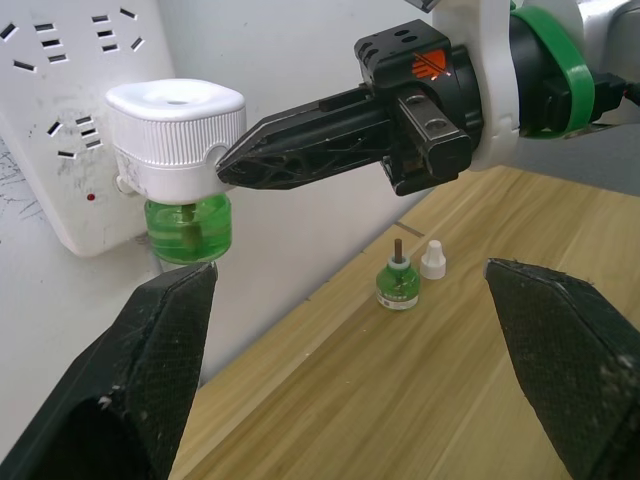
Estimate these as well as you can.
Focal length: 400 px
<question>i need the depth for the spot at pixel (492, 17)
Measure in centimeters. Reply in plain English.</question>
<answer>The depth of the spot at pixel (492, 17) is 13.6 cm.</answer>
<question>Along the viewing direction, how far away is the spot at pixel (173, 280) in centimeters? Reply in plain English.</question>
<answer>From where the picture was taken, the spot at pixel (173, 280) is about 8.2 cm away.</answer>
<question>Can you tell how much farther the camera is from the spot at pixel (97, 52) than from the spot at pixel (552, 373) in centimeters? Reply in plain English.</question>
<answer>Along the optical axis, the spot at pixel (97, 52) is offset behind the spot at pixel (552, 373) by 11.5 cm.</answer>
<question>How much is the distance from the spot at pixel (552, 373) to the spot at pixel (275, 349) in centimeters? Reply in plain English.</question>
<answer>The segment joining the spot at pixel (552, 373) and the spot at pixel (275, 349) has a length of 35.6 cm.</answer>
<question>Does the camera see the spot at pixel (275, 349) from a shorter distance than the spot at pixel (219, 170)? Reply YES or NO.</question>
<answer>NO</answer>
